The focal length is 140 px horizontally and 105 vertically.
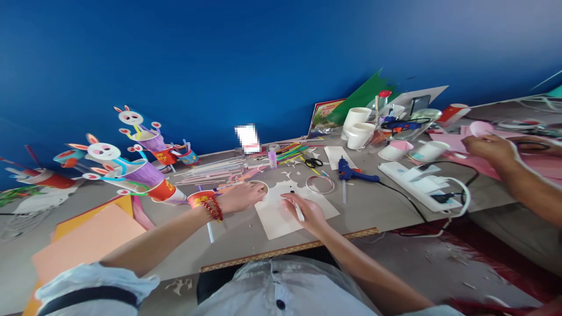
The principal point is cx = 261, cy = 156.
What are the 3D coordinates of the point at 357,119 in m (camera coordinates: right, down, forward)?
(0.346, -0.179, 0.496)

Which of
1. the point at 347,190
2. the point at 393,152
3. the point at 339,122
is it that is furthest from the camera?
the point at 339,122

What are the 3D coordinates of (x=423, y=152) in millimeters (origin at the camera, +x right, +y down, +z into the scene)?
(543, -16, 460)

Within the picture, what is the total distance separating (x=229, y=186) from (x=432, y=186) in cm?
55.2

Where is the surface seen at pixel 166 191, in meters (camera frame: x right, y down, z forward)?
(-0.267, 0.130, 0.382)

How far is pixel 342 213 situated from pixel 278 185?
19.9 cm

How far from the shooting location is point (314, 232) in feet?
1.015

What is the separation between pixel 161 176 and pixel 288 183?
37.8 cm

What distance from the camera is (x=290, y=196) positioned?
0.354 m

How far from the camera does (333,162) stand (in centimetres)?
50.6

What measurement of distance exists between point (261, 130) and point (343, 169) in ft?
1.269

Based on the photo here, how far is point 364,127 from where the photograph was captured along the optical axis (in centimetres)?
47.0

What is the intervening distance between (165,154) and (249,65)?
57.4 centimetres

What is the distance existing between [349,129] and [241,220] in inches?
21.80

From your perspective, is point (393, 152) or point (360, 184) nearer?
point (360, 184)

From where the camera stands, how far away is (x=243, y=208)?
319 mm

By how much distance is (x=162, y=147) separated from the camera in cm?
46.1

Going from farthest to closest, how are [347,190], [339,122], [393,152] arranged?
[339,122]
[393,152]
[347,190]

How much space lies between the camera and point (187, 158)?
52.8 centimetres

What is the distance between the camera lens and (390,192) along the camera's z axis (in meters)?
0.383

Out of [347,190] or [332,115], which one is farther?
[332,115]

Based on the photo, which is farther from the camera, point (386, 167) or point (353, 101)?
point (353, 101)

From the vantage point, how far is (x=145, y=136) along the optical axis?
17.34 inches
